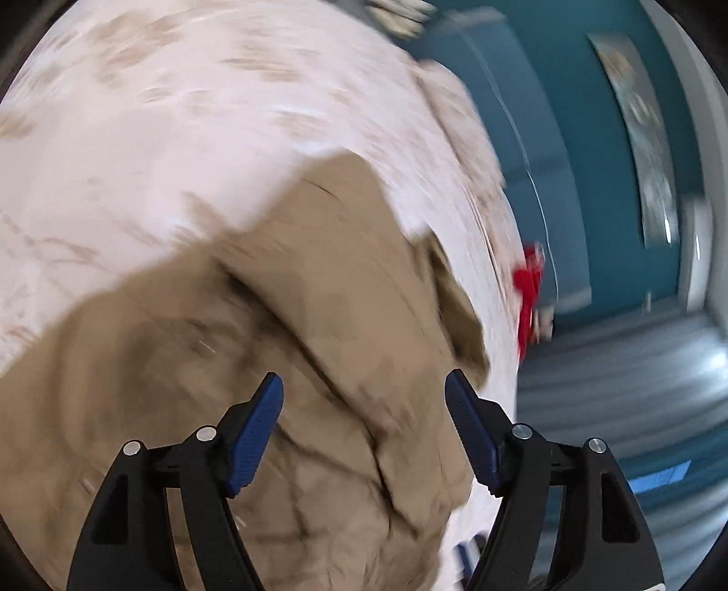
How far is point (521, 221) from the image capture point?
1376 mm

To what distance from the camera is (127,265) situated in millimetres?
113

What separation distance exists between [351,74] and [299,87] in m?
0.208

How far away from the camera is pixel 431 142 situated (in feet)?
2.376

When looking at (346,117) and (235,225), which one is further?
(346,117)

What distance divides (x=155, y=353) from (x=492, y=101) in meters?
1.614

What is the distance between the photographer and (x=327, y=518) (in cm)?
15.4

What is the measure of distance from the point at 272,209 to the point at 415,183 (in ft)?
1.346

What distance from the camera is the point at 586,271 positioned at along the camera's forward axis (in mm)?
1446

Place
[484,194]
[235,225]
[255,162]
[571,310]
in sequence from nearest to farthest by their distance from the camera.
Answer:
[235,225], [255,162], [484,194], [571,310]

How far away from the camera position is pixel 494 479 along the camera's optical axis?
0.200ft

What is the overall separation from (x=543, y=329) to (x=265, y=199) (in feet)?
7.170

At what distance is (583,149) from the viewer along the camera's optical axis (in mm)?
1055

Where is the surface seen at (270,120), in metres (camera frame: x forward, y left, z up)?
(0.218, 0.092, 0.179)

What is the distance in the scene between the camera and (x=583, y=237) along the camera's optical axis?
133.6 centimetres

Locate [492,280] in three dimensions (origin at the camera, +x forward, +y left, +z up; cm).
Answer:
(110.1, -53.2, 10.8)

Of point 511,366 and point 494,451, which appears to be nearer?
point 494,451

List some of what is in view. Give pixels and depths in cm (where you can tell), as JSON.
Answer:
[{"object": "bed", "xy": [135, 113]}, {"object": "tan padded coat", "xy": [255, 363], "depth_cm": 15.3}]
